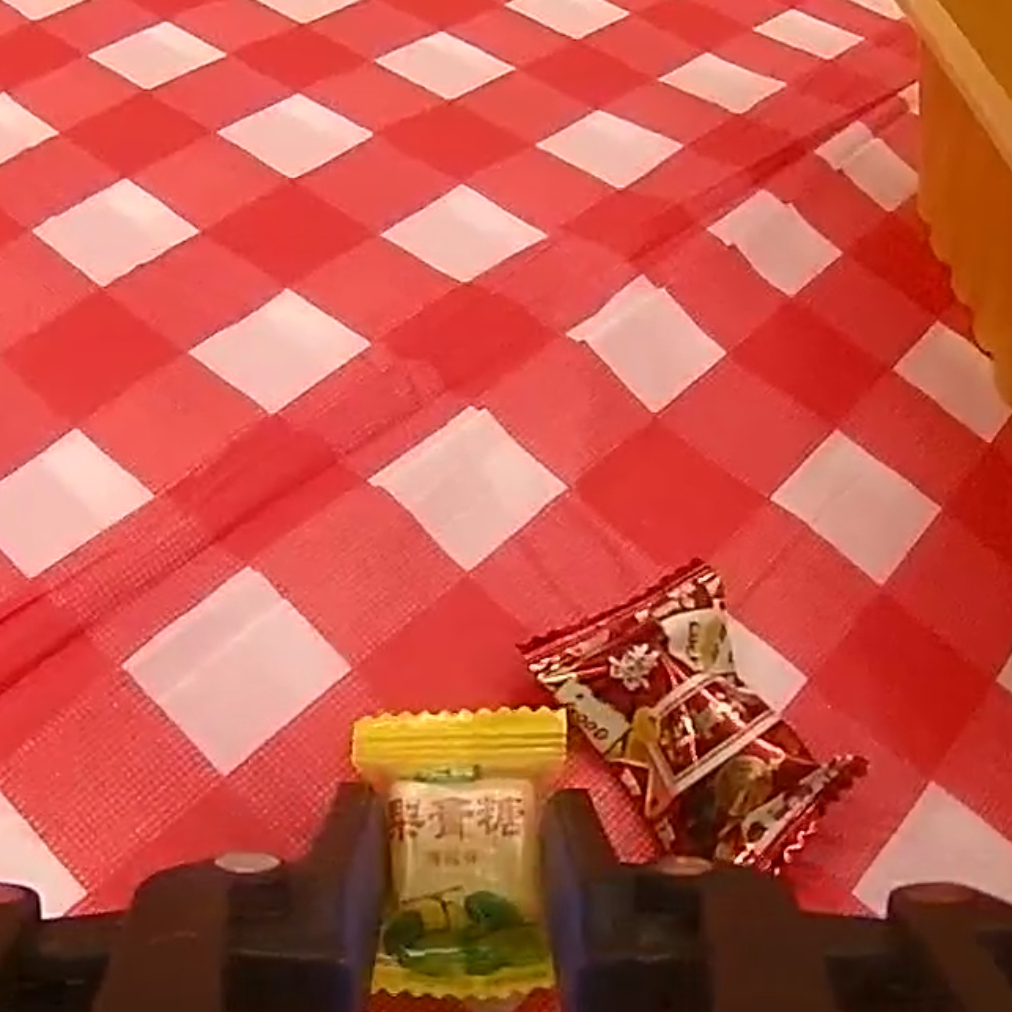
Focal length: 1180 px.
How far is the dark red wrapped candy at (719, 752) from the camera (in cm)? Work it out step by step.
True size ≈ 4.9 cm
Opposite edges: (610, 611), (796, 853)
Size in pixels = √((796 - 610)² + (853 - 611)²) = 305 px
Depth = focal length · true size / size in pixels = 1180 · 4.9 / 305 = 19.0 cm
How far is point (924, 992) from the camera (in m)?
0.083
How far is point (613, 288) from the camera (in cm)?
25.1
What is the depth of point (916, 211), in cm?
29.3
